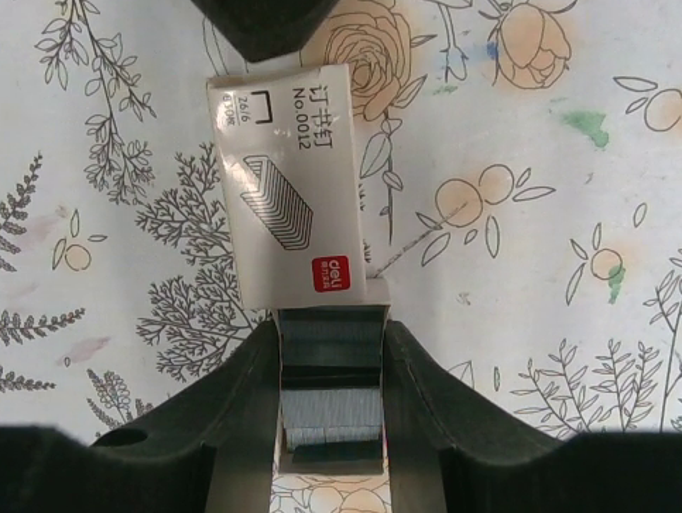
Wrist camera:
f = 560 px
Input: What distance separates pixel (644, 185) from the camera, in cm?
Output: 13.6 cm
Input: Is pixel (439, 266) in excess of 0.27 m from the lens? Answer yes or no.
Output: No
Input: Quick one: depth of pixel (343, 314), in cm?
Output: 13.6 cm
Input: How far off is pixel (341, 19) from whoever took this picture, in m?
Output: 0.126 m
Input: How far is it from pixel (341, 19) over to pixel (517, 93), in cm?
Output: 4.4 cm
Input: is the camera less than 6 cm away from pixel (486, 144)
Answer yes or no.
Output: No
